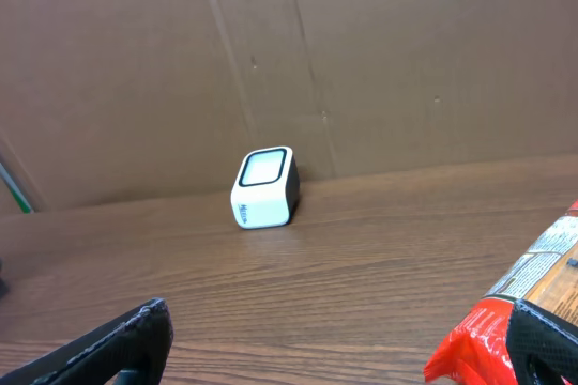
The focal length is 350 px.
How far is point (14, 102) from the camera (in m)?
0.741
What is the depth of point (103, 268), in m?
0.531
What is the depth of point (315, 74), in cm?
58.2
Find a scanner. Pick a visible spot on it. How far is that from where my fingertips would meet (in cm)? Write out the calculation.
Where the fingertips would meet: pixel (336, 318), depth ≈ 9.5 cm
Scanner: pixel (264, 189), depth ≈ 52.1 cm
Ahead = object depth − fingertip depth = 52.1 − 9.5 = 42.6 cm
Right of the fingertips ≈ -10.8 cm
Down from the fingertips ≈ -3.6 cm
Total distance = √(ahead² + right² + down²) = √(42.6² + (-10.8)² + (-3.6)²) = 44.1 cm
